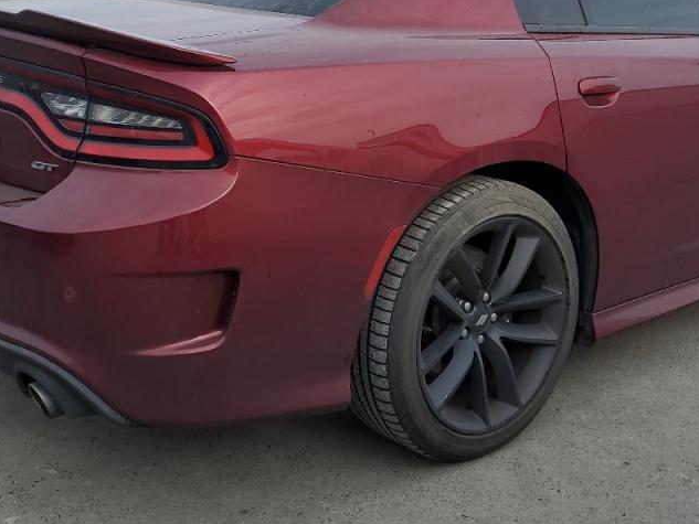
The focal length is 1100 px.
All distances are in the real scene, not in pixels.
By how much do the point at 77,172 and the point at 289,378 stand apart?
663 mm

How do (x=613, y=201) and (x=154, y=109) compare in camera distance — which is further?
(x=613, y=201)

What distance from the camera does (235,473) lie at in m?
2.94

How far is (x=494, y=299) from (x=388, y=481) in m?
0.54

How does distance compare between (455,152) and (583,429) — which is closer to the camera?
(455,152)

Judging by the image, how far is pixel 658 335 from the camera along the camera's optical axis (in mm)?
3779

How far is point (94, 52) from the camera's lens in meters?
2.40

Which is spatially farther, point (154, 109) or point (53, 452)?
point (53, 452)

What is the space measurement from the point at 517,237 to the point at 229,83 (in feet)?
3.05

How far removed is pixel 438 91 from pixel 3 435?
155 centimetres

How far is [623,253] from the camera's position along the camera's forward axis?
124 inches

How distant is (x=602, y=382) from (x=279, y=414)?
1276 millimetres

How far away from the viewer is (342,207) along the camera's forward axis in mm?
2467

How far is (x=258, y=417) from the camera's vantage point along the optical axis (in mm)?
2568

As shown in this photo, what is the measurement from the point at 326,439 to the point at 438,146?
956 mm

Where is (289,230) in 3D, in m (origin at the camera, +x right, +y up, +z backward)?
(-0.13, 0.07, -2.40)

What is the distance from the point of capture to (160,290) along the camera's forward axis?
235 cm

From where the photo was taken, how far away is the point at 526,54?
280 cm

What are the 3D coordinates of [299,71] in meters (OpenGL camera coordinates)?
(-0.11, 0.42, -2.43)

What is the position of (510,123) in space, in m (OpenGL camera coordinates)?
(0.40, 0.35, -2.72)

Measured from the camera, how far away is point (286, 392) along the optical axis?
2.58m
